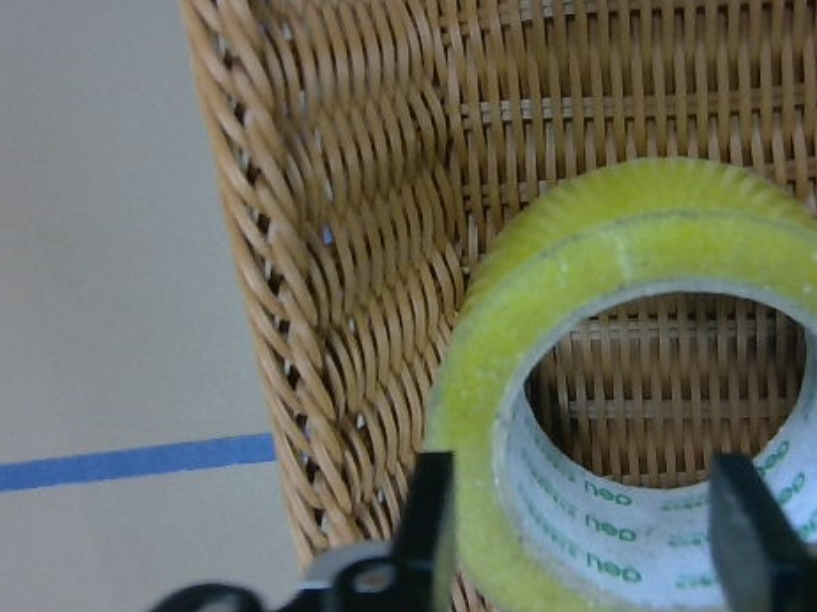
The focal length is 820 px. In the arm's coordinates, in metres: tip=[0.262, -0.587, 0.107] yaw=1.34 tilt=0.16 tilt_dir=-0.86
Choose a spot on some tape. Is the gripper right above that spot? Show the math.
Tape: pixel (570, 547)
Spot straight below the gripper: (586, 335)
Gap right in the image ≈ -0.003 m
Gap up in the image ≈ -0.041 m
Image right, in the arm's axes = (cos(yaw), sin(yaw)) = (cos(1.34), sin(1.34)) = (0.229, 0.973)
Image up, in the arm's axes = (-sin(yaw), cos(yaw)) = (-0.973, 0.229)
Move = gap right × image right + gap up × image up = -0.003 × (0.229, 0.973) + (-0.041) × (-0.973, 0.229) = (0.039, -0.012) m
Target = tip + move = (0.262, -0.587) + (0.039, -0.012) = (0.301, -0.599) m
Length of the move = √(0.039² + (-0.012)²) = 0.041 m
Lined up (within 0.02 m)? 0.041 ≥ 0.02, so no
